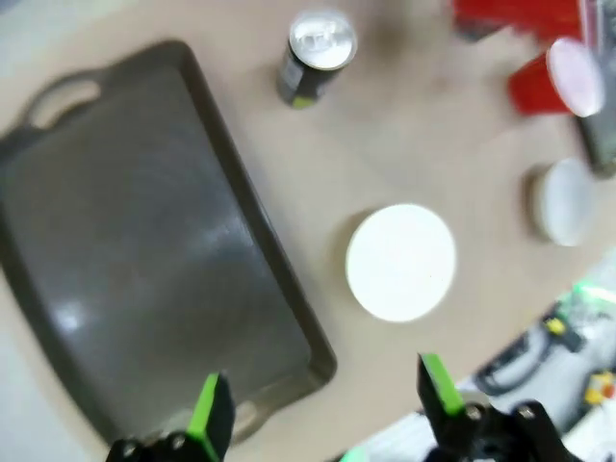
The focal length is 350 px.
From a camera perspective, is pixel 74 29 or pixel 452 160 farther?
pixel 452 160

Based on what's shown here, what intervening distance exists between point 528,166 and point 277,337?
41.8 cm

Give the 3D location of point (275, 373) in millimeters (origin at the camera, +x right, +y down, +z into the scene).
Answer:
(-27, 146, 357)

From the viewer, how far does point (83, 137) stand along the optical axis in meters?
0.273

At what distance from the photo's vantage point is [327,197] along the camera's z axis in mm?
362

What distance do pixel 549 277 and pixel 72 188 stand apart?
627 mm

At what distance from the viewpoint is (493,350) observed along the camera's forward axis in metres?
0.431

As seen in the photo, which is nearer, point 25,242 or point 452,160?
point 25,242

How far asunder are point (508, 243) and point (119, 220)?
1.562ft

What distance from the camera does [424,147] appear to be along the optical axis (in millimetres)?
380

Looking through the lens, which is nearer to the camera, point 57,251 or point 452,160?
point 57,251

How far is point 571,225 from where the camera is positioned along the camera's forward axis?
0.369 meters

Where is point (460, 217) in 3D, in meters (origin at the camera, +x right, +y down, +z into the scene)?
(0.198, -0.027, 0.401)

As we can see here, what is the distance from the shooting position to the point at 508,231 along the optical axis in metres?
0.426

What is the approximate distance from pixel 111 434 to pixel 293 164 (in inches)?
14.40

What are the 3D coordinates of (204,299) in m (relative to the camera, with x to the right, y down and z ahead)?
(-0.092, 0.059, 0.325)

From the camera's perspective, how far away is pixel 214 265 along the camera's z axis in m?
0.325

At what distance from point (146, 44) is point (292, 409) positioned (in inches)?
16.76

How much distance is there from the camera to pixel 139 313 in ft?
1.001

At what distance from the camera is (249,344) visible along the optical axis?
344 millimetres

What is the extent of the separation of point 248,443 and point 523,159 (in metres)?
0.524
